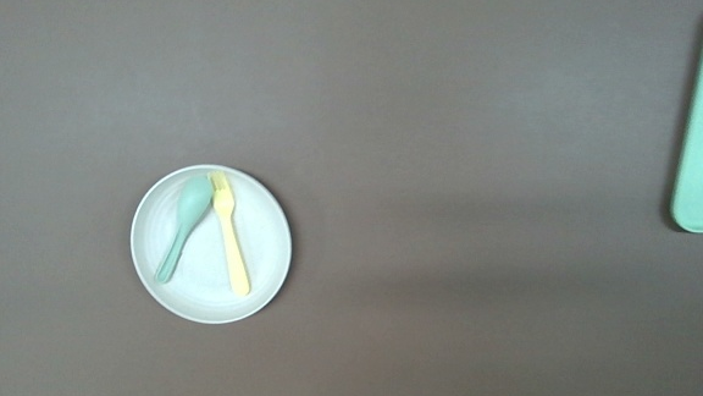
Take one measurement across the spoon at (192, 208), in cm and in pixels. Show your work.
Physical size ≈ 13.8 cm
Endpoints: (174, 272), (204, 170)
Apparent size = √((204 − 174)² + (272 − 170)²) = 106 px
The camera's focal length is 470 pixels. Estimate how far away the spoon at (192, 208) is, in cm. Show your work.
Distance from the camera = focal length × physical size / apparent size = 470 × 13.8 / 106 = 61.2 cm
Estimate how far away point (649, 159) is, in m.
0.569
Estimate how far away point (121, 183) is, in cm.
59.6
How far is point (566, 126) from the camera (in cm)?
56.3
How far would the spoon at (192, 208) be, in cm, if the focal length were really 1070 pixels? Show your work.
Distance from the camera = focal length × physical size / apparent size = 1070 × 13.8 / 106 = 139.3 cm
